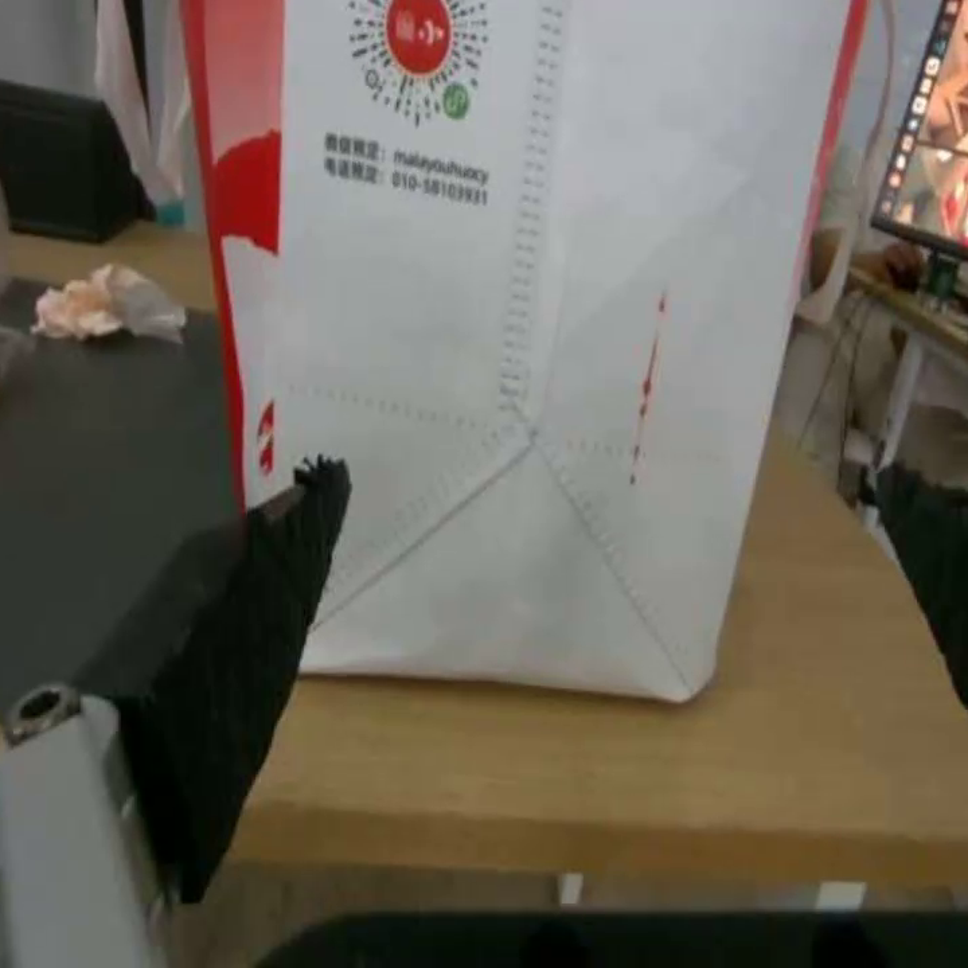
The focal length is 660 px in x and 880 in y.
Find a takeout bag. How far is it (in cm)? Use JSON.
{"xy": [510, 226], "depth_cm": 23.7}
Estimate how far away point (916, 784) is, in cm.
29.4
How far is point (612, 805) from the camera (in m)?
0.260
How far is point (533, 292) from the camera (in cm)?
24.2
